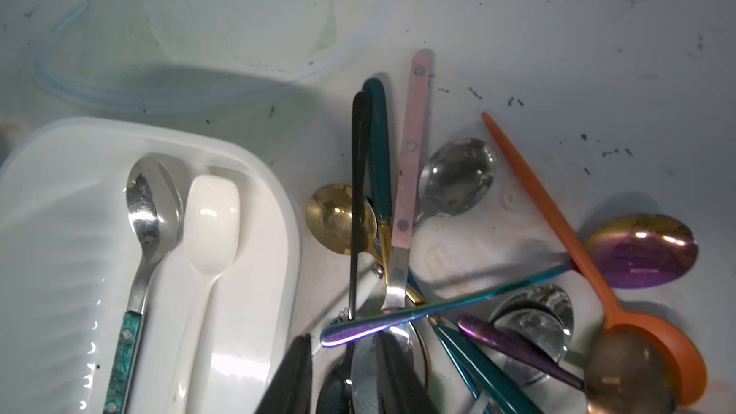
What is the depth gap between the gripper fingertips and the pink handle seen at (x=409, y=167), along the approach direction only? Measure in m.
0.102
Q: how far are the fingertips from the orange plastic spoon seen at (x=563, y=228)? Measure in m.
0.158
How far ahead of the fingertips is the iridescent purple bowl seen at (x=642, y=251), measured along the gripper's pointing direction? Measure in m.
0.061
Before grasping the pink handle seen at (x=409, y=167), what lateral and vertical alignment move is needed? Measure in m. Use signs: + is right and up.
[+0.046, +0.015]
can u tell if the iridescent purple bowl seen at (x=642, y=251) is left or right of gripper
right
